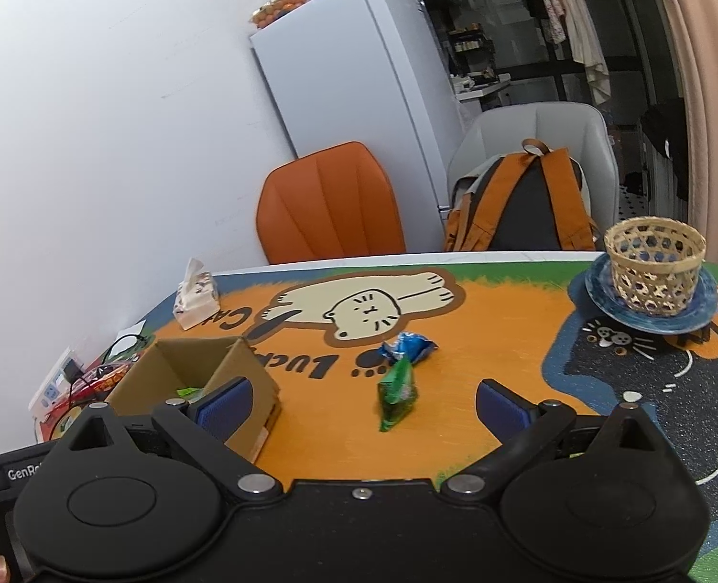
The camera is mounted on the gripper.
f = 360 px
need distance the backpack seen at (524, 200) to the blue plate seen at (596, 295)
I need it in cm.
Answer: ~43.9 cm
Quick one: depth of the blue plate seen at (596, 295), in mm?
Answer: ~301 mm
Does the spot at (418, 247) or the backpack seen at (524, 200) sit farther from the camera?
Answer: the spot at (418, 247)
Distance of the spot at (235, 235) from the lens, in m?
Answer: ~1.096 m
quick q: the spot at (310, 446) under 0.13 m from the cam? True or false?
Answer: false
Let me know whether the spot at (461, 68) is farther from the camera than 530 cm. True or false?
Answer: false
